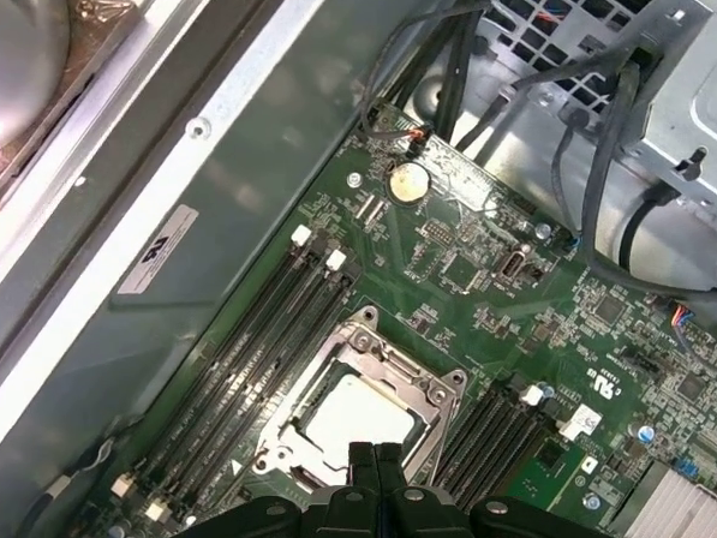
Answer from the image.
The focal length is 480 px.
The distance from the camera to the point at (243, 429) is 237 mm.
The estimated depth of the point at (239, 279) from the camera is 241 mm.
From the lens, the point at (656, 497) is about 233 mm away.
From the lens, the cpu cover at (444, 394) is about 234 mm away.
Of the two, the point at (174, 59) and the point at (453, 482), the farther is the point at (453, 482).
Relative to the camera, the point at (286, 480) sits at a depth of 237 mm.
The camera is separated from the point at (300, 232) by 227 mm.
